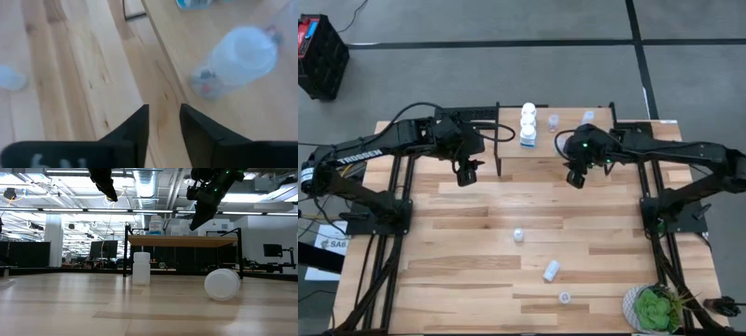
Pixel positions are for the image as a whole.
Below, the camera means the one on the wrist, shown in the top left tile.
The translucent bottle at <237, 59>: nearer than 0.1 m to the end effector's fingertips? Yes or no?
Yes
